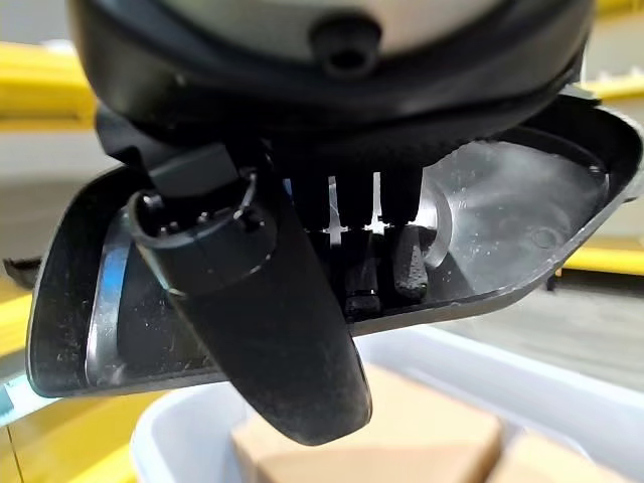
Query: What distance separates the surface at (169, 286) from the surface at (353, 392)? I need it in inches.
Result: About 2.4 in.
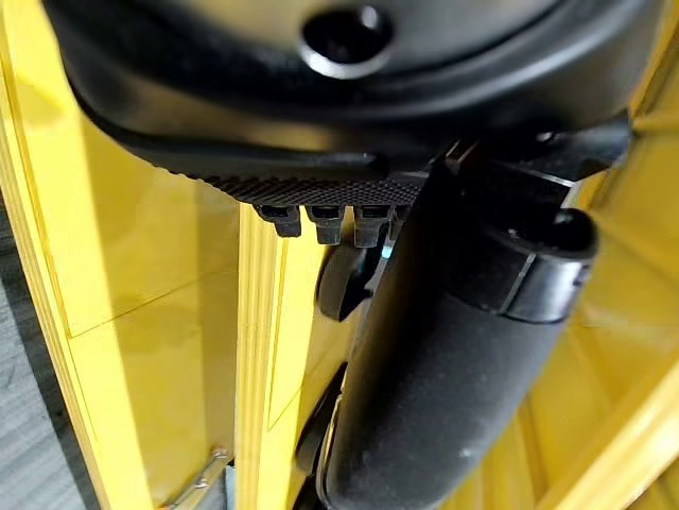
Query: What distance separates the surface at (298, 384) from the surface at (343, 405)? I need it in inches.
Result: About 17.0 in.
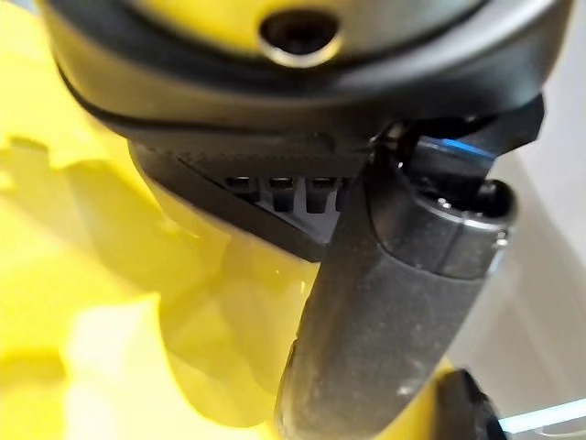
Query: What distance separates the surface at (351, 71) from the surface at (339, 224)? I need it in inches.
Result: About 1.4 in.
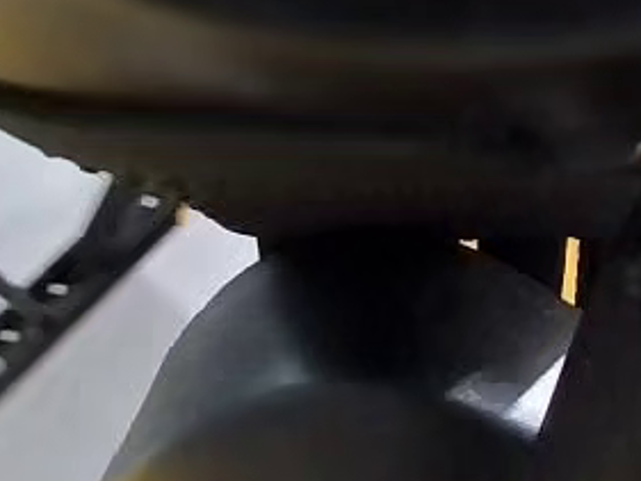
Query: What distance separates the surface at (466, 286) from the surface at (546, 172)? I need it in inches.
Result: About 1.2 in.
